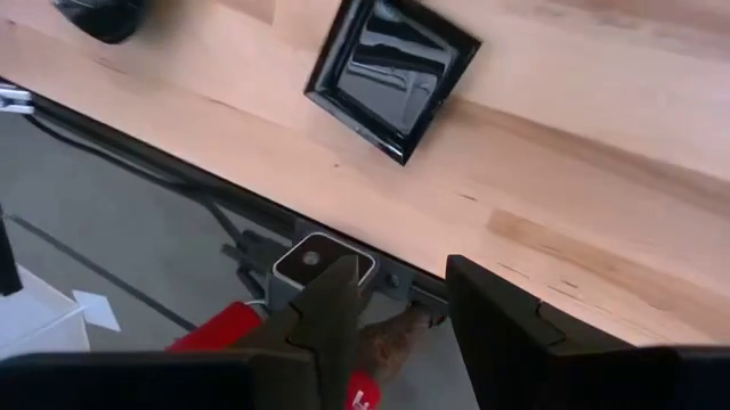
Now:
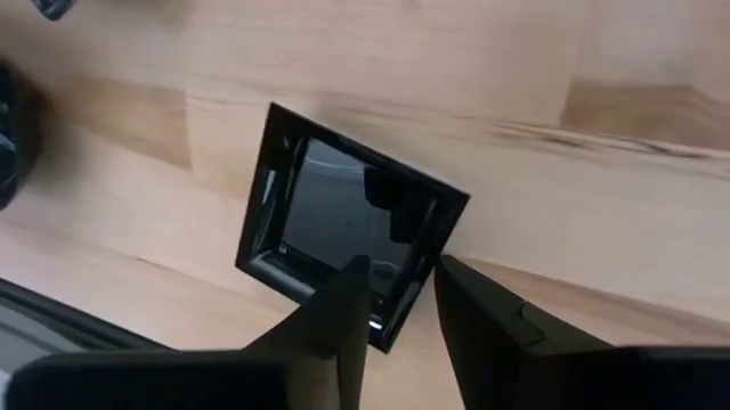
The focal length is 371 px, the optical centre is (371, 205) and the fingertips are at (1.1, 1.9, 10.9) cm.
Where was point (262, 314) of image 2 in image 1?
[311, 149]
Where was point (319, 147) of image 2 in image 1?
[381, 7]
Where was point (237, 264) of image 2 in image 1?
[305, 93]
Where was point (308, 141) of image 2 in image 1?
[375, 2]
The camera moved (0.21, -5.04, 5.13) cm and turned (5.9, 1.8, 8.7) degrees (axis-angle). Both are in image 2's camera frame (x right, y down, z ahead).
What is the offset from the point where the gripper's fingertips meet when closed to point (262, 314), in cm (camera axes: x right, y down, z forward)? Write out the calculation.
Match in image 1: (311, 149)
Lens distortion: small
Corrected for the turn = (311, 149) rotated by (-5.9, -1.8, -8.7) degrees = (295, 198)
Disparity in y = 198 - 314 = -116 px
Pixels from centre = 198 - 205 = -7 px
Depth = (focal length * move down - pixels from centre * move ahead) / disparity = (371 * (-5.04) - (-7) * 5.13) / (-116) = (-1869.84 - (-35.91)) / (-116) = -1833.93 / (-116) = 15.8 cm
Right of the camera = (x - centre x) * depth / focal length = (262 - 371) * 15.8 / 371 = -4.6 cm
Down from the camera = (y - centre y) * depth / focal length = (314 - 205) * 15.8 / 371 = 4.6 cm
Offset = (right, down, depth) - fingertips = (-4.6, 4.6, 15.8) - (1.1, 1.9, 10.9) = (-5.7, 2.7, 4.9) cm
Is that point where the fingertips would close? no
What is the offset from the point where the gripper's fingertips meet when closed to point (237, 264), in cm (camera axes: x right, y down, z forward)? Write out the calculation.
Match in image 1: (305, 93)
Lens distortion: small
Corrected for the turn = (305, 93) rotated by (-5.9, -1.8, -8.7) degrees = (282, 145)
Disparity in y = 145 - 264 = -119 px
Pixels from centre = 145 - 205 = -60 px
Depth = (focal length * move down - pixels from centre * move ahead) / disparity = (371 * (-5.04) - (-60) * 5.13) / (-119) = (-1869.84 - (-307.8)) / (-119) = -1562.04 / (-119) = 13.1 cm
Right of the camera = (x - centre x) * depth / focal length = (237 - 371) * 13.1 / 371 = -4.7 cm
Down from the camera = (y - centre y) * depth / focal length = (264 - 205) * 13.1 / 371 = 2.1 cm
Offset = (right, down, depth) - fingertips = (-4.7, 2.1, 13.1) - (1.1, 1.9, 10.9) = (-5.8, 0.2, 2.2) cm
Is that point where the fingertips would close? no
